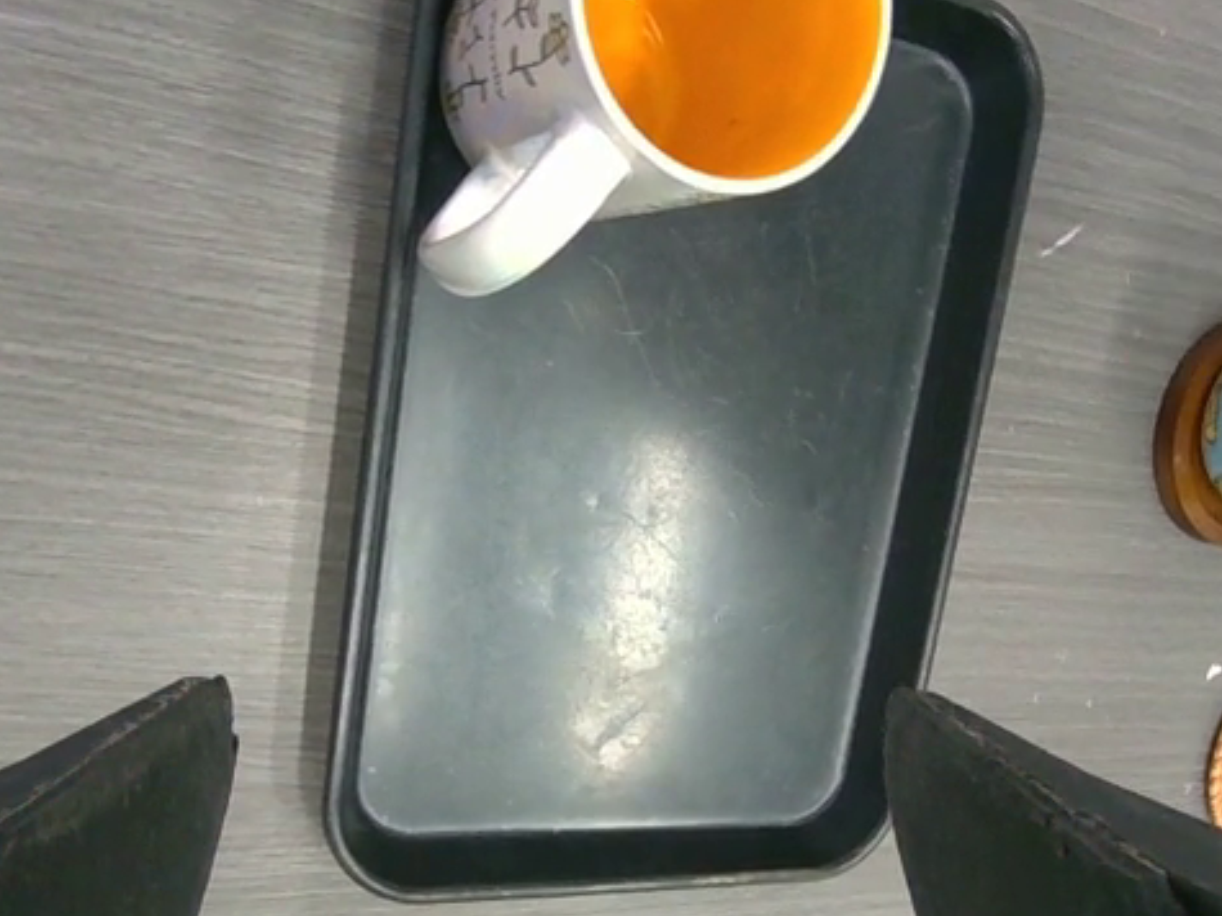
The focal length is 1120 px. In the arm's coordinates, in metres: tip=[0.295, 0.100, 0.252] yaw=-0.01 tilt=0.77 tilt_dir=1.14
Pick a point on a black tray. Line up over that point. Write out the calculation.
Black tray: pixel (667, 451)
Spot straight below the gripper: (297, 498)
Gap right in the picture ≈ 0.136 m
Gap up in the picture ≈ 0.012 m
Picture right, in the arm's axes = (cos(yaw), sin(yaw)) = (cos(-0.01), sin(-0.01)) = (1.000, -0.010)
Picture up, in the arm's axes = (-sin(yaw), cos(yaw)) = (0.010, 1.000)
Move = gap right × picture right + gap up × picture up = 0.136 × (1.000, -0.010) + 0.012 × (0.010, 1.000) = (0.136, 0.011) m
Goal = tip + move = (0.295, 0.100) + (0.136, 0.011) = (0.431, 0.111) m
Distance to move = √(0.136² + 0.011²) = 0.136 m
Already lined up (within 0.02 m)? 0.136 ≥ 0.02, so no
